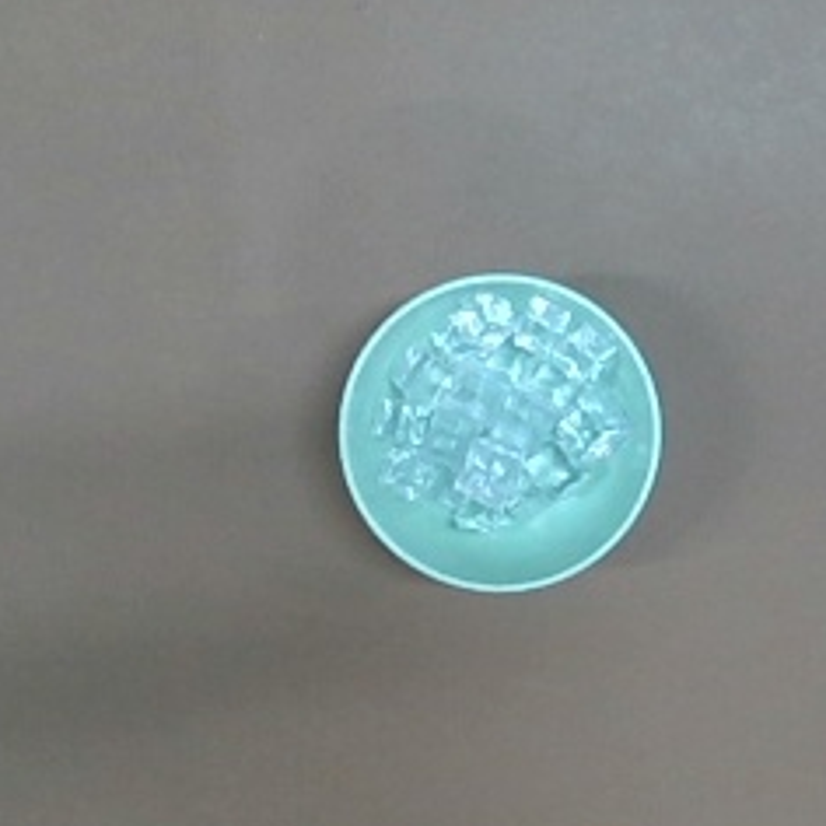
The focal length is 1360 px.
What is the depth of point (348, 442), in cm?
57.2
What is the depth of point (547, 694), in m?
0.64
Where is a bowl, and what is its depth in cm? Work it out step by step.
Location: (495, 509)
Opposite edges: (337, 434), (659, 434)
Size in the image = 659 - 337 = 322 px
Real size ≈ 13.6 cm
Distance from the camera = focal length · real size / size in the image = 1360 · 13.6 / 322 = 57.4 cm
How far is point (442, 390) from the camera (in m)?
0.59
